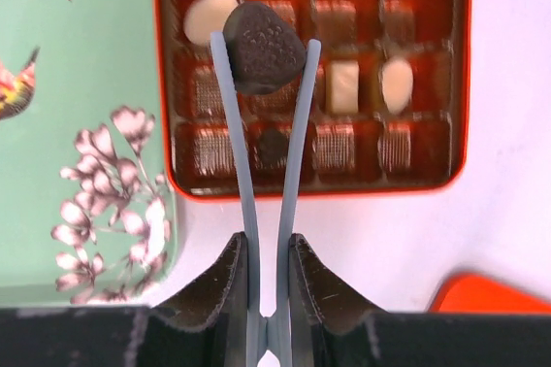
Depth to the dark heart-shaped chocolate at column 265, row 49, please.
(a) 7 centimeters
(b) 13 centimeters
(b)
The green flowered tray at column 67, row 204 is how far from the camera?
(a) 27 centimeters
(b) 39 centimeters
(a)
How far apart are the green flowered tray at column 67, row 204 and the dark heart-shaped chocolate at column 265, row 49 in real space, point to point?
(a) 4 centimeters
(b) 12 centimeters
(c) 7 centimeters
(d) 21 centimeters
(d)
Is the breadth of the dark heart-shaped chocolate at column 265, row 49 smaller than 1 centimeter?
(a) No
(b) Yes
(a)
